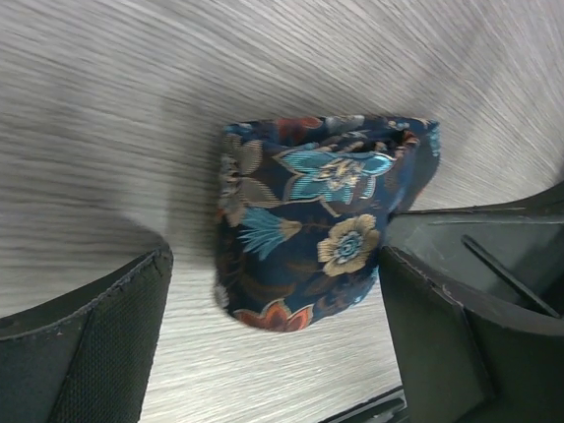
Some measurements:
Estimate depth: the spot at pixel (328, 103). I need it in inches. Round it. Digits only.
7
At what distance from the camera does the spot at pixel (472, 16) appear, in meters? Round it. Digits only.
0.23
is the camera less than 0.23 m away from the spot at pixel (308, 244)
yep
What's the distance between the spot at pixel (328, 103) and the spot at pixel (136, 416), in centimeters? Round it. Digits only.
14
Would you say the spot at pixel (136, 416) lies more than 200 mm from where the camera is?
nope
